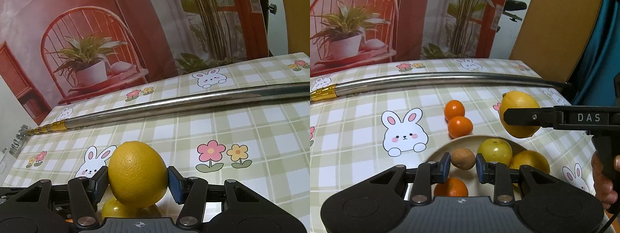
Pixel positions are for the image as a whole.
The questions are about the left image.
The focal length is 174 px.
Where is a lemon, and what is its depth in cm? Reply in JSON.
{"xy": [138, 174], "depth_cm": 11.6}
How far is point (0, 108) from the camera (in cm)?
112.2
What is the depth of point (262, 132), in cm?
22.1
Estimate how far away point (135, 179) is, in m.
0.116
